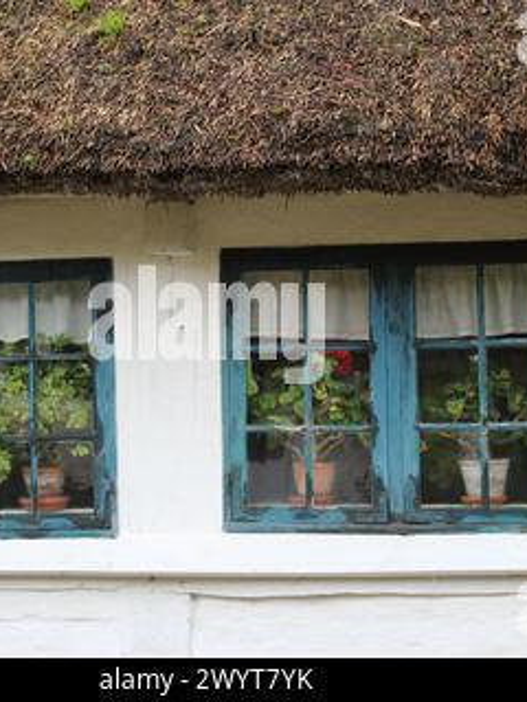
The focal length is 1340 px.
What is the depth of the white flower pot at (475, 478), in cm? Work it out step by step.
Endpoints: (458, 466), (510, 466)
Real span ≈ 22.9 cm
Apparent span = 510 − 458 = 52 px
Depth = focal length × real span ÷ apparent span = 1340 × 22.9 ÷ 52 = 590.1 cm
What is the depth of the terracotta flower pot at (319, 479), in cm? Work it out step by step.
Endpoints: (292, 476), (335, 476)
Real span ≈ 19.4 cm
Apparent span = 335 − 292 = 43 px
Depth = focal length × real span ÷ apparent span = 1340 × 19.4 ÷ 43 = 604.6 cm
